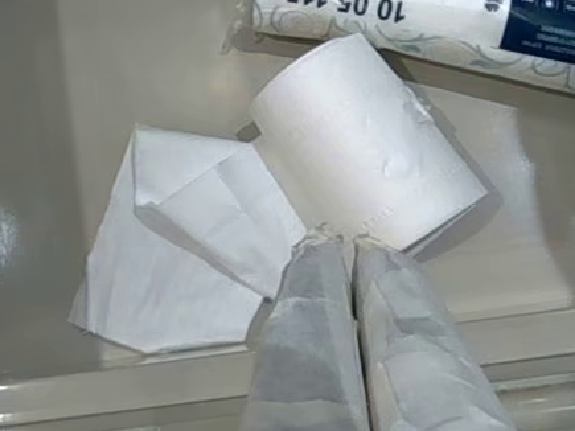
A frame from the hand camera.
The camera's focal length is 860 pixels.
Q1. Which sits in front relative to the camera, the point at (458, 212) or the point at (120, 56)?
A1. The point at (458, 212)

Q2. Camera-to-point at (76, 384) range? No need to be exact.
A2. 29 cm

Q3. The point at (320, 192) — depth? No need to be exact.
A3. 41 cm

Q4. i need the depth for the point at (21, 40)
No need to be exact.
A4. 47 cm

Q5. Depth of the point at (74, 381) from the viewer? No need to be exact.
A5. 29 cm

Q6. Please give distance of the point at (76, 384) from the point at (21, 40). No need to be exact.
A6. 24 cm

Q7. For this image, determine the depth of the point at (12, 357). No need to be exact.
A7. 44 cm

